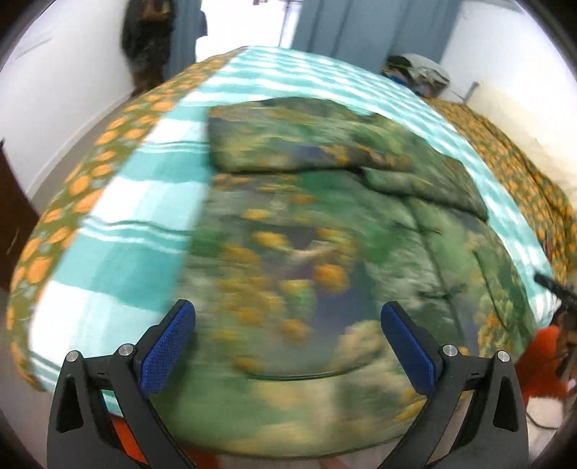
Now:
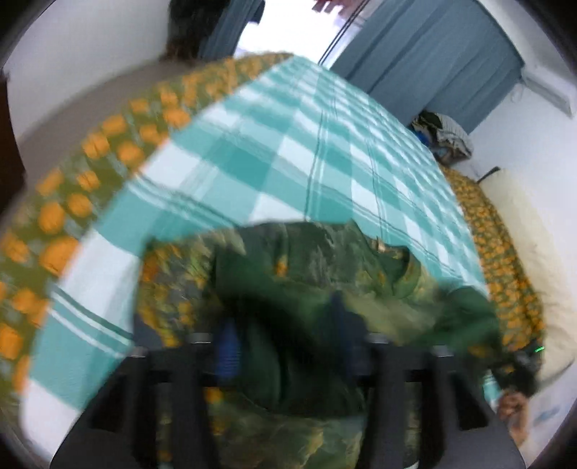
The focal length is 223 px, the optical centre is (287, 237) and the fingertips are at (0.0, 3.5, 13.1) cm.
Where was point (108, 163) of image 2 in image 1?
[118, 143]
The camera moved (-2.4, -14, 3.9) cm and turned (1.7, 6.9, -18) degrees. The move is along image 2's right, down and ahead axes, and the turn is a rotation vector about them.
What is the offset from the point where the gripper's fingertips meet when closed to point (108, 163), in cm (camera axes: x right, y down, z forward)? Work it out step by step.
Match in image 1: (118, 143)
Lens distortion: too large to triangulate
Estimated depth ~ 20.0 cm
Right of the camera ~ -22.6 cm
Down from the camera ~ -9.2 cm
From the fingertips = (right, down, depth) - fingertips = (-22.6, -9.2, 20.0) - (0.0, 3.5, 13.1) = (-22.6, -12.7, 6.9) cm
Between the fingers? no
